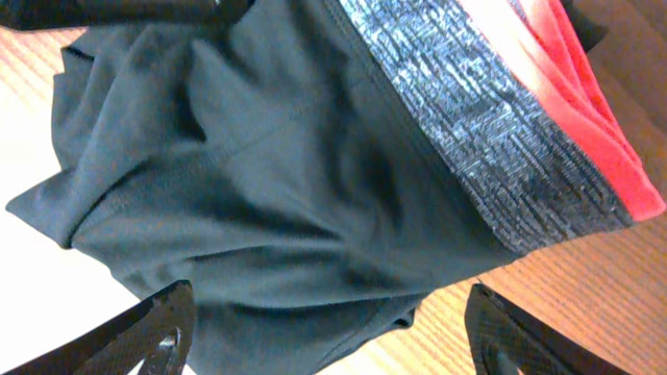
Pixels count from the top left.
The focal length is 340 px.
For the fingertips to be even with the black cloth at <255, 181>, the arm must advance 3.0 inches.
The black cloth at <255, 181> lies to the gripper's left.
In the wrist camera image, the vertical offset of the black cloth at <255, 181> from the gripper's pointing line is 0.2 inches up.
